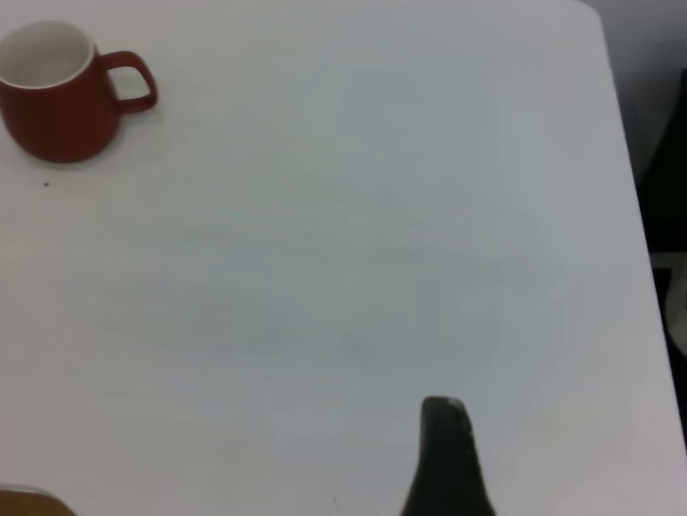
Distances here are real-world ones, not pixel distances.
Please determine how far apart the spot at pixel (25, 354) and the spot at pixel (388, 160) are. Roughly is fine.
332 mm

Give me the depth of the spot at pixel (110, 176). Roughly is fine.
560 mm.

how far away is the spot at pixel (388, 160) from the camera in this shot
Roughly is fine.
Around 585 mm.

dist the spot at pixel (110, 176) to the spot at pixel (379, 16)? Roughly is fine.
I get 321 mm.

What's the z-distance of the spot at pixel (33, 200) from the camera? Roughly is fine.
Its depth is about 544 mm.

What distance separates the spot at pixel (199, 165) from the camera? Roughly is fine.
The spot at pixel (199, 165) sits about 571 mm away.

